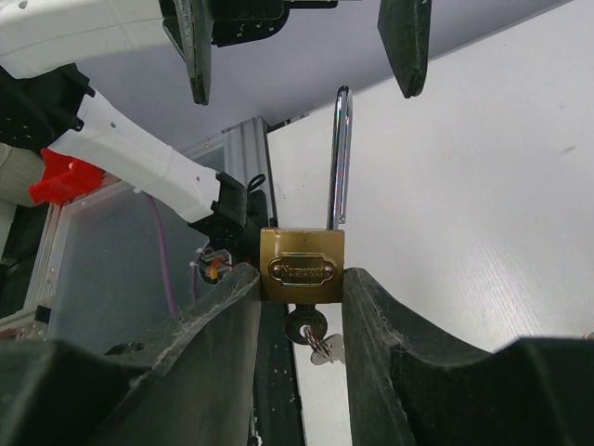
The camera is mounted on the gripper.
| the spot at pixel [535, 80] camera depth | 58.5 cm. |
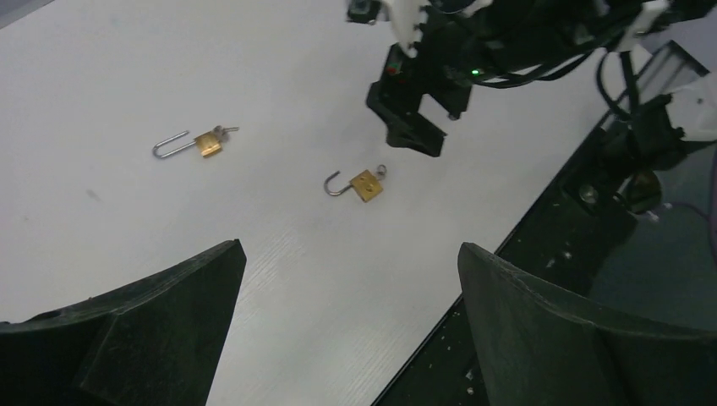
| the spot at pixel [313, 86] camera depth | 54.2 cm. |
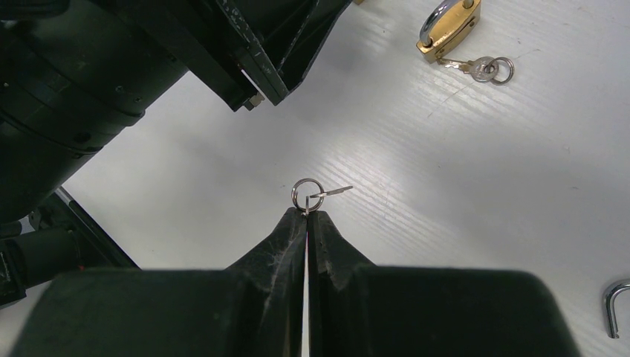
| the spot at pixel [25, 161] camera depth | 11.8 cm. |
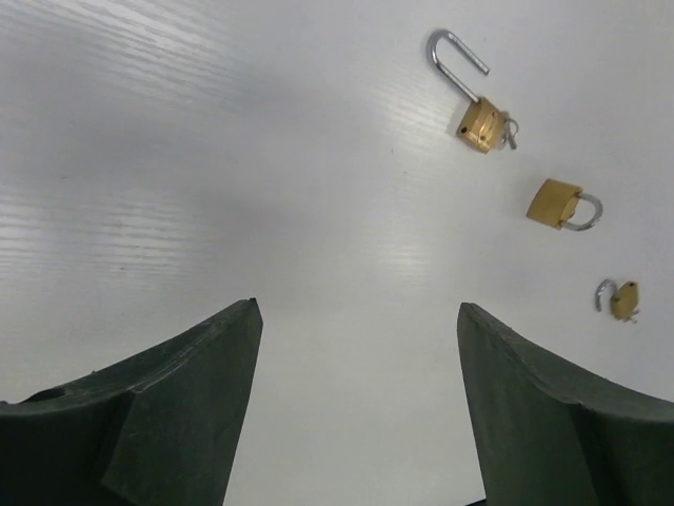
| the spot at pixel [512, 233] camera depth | 37.0 cm. |
